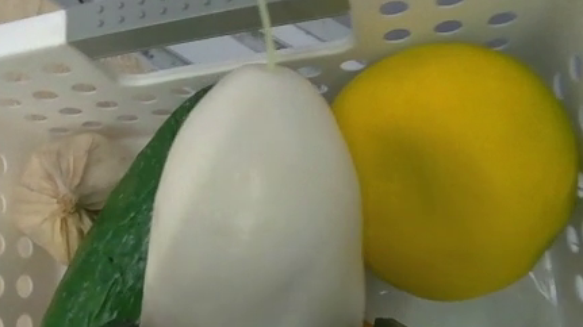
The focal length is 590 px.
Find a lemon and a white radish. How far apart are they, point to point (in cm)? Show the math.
Lemon: at (453, 122), depth ≈ 15.0 cm
White radish: at (254, 269), depth ≈ 12.4 cm
Offset across the image ≈ 6.0 cm
Depth offset = 15.0 − 12.4 = 2.6 cm
Straight-line distance = √(offset across the image² + depth offset²) = √(6.0² + 2.6²) = 6.5 cm
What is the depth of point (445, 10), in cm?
16.0
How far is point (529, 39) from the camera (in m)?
0.168
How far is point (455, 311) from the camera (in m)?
0.202
